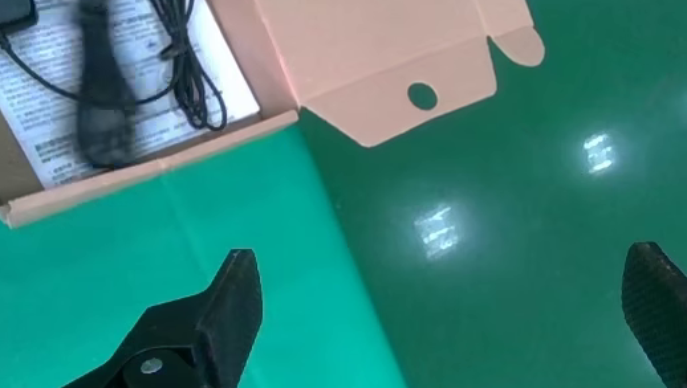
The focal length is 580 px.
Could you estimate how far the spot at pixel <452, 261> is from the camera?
497mm
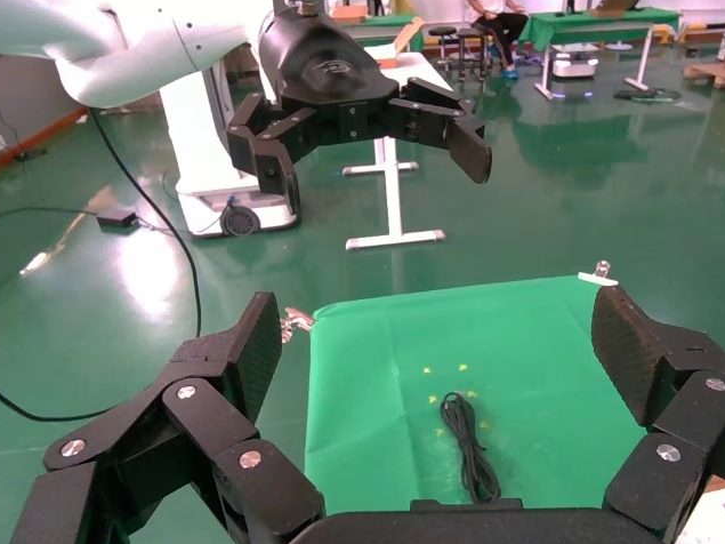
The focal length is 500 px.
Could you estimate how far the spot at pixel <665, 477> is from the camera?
72mm
